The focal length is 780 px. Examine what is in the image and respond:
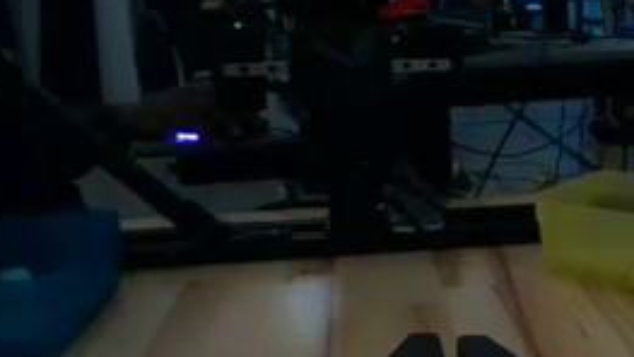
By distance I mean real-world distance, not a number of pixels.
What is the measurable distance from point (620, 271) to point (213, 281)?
0.36 meters

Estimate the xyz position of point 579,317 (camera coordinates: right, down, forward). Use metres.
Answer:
(0.200, 0.106, 0.576)

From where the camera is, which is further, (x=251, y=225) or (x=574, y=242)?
(x=251, y=225)

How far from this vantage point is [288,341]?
1.902ft

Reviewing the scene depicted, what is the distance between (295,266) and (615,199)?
1.020 ft

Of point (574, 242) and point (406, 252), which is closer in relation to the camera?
point (574, 242)

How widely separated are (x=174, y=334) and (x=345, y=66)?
247 mm

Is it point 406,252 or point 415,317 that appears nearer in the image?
point 415,317

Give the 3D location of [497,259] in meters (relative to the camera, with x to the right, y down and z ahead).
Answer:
(0.170, 0.076, 0.720)

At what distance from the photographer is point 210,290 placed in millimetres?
699

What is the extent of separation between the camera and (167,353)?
0.58 metres

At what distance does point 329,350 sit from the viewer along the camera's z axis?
0.56m

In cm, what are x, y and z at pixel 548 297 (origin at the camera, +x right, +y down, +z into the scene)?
(18.8, 9.7, 61.8)

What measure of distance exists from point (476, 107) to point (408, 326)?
549 mm

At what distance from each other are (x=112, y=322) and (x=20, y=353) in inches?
3.32

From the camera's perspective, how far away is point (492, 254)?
2.389 ft

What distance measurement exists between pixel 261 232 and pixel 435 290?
0.672 ft

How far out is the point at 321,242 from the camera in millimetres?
762

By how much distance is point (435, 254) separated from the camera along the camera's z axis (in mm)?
742

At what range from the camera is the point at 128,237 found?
0.81 m

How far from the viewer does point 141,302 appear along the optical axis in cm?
68.8
